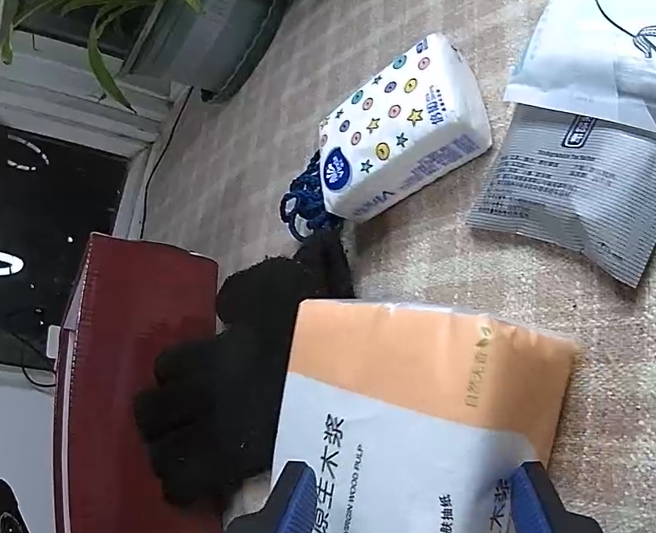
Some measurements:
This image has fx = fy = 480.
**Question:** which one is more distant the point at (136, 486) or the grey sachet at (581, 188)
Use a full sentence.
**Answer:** In this photo, of the point at (136, 486) and the grey sachet at (581, 188), the more distant one is the point at (136, 486).

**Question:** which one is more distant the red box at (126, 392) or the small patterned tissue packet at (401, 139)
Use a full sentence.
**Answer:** In this photo, of the red box at (126, 392) and the small patterned tissue packet at (401, 139), the more distant one is the red box.

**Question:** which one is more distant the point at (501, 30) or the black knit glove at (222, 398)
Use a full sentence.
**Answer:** In this photo, of the point at (501, 30) and the black knit glove at (222, 398), the more distant one is the black knit glove at (222, 398).

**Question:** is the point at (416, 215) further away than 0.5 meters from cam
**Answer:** no

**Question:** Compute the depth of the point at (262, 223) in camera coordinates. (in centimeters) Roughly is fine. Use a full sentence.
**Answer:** The camera sees the point at (262, 223) at a depth of 32 centimeters.

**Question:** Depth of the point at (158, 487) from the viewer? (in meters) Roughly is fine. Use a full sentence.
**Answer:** The z-distance from the camera to the point at (158, 487) is 0.27 meters.

